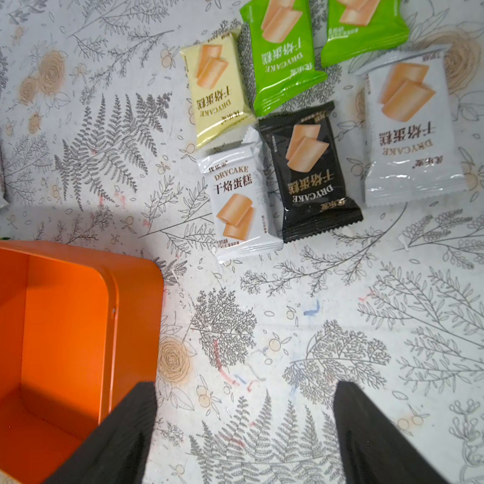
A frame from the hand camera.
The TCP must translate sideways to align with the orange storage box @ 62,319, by 7.7 in left.
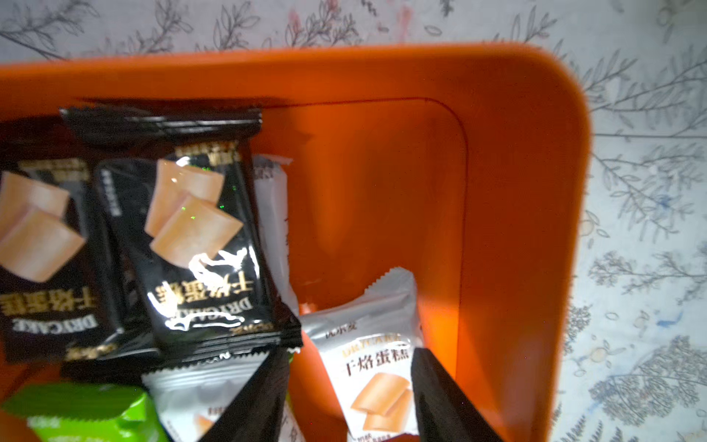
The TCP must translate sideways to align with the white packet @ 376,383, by 0.5 in right.
